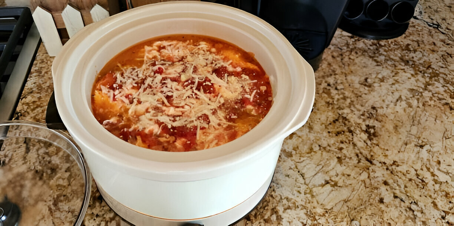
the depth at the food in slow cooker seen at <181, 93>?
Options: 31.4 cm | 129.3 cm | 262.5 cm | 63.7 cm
63.7 cm
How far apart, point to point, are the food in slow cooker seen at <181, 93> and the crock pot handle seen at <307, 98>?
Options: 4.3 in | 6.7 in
6.7 in
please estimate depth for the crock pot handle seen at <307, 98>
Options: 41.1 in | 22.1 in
22.1 in
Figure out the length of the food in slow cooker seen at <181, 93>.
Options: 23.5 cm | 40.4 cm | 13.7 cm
23.5 cm
